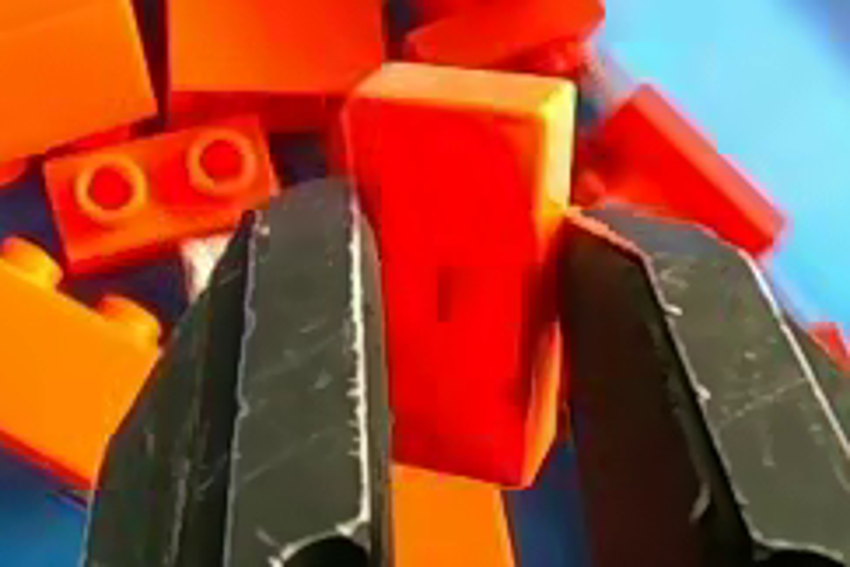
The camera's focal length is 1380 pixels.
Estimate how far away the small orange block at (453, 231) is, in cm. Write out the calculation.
Actual size ~ 3.4 cm
Opposite edges: (440, 470), (463, 68)
Size in the image = sqrt((463 - 440)**2 + (470 - 68)**2) = 403 px
Distance from the camera = focal length * actual size / size in the image = 1380 * 3.4 / 403 = 11.6 cm
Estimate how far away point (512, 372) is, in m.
0.112
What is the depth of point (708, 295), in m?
0.086
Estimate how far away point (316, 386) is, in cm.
7.4
